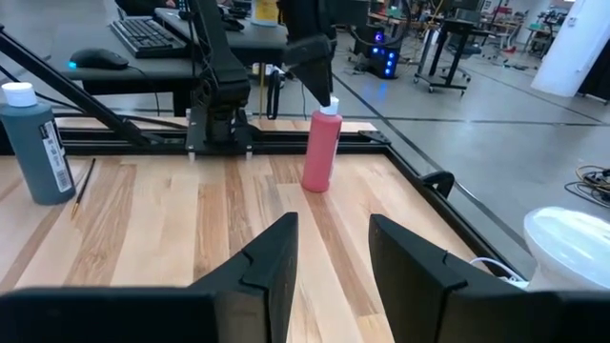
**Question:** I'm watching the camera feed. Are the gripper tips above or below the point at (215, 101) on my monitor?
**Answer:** below

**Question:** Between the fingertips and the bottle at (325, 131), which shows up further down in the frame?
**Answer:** the fingertips

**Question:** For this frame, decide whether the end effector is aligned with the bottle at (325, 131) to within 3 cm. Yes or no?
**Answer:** no

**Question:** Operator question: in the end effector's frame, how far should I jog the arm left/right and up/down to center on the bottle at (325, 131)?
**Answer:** right by 2.0 cm, then down by 5.5 cm

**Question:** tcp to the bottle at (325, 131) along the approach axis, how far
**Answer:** 38.4 cm

